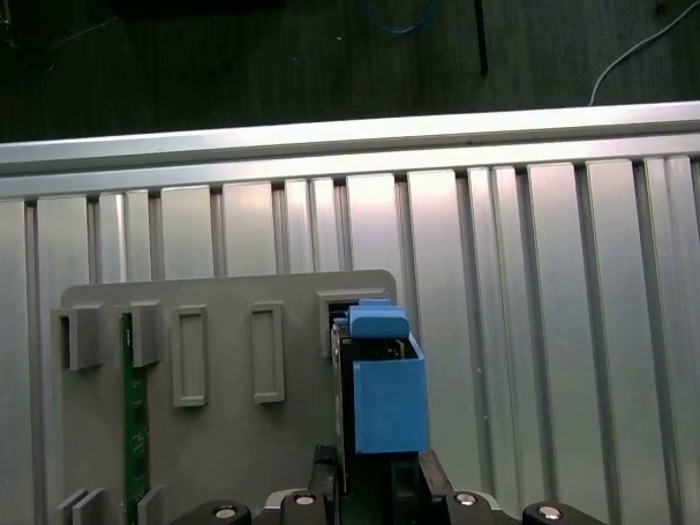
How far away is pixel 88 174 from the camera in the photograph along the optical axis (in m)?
0.28

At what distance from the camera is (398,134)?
0.29 meters

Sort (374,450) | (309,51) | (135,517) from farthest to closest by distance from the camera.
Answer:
1. (309,51)
2. (135,517)
3. (374,450)

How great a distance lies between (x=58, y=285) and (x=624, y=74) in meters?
1.38

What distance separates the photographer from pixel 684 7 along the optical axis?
1216 mm

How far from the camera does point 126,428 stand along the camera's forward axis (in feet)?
0.80

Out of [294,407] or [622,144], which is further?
[622,144]

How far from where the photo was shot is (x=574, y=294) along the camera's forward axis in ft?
0.96

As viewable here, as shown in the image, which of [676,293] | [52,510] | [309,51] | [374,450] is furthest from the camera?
[309,51]

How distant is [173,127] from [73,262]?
0.95 metres

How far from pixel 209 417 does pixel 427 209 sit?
0.19 m

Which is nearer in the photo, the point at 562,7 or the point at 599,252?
the point at 599,252

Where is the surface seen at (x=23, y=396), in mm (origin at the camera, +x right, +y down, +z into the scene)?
(-202, 83, 276)

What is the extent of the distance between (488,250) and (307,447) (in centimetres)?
16.6

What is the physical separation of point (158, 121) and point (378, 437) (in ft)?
3.87

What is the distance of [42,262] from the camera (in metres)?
0.28

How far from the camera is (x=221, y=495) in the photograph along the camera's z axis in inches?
10.59

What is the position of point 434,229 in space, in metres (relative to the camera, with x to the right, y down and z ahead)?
(0.054, -0.021, 0.294)

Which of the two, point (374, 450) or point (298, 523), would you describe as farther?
point (374, 450)

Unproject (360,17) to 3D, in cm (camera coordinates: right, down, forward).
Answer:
(2.6, -62.1, 116.2)

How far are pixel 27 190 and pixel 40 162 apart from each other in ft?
0.07

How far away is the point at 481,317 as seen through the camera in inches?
11.46

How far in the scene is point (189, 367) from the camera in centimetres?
26.6
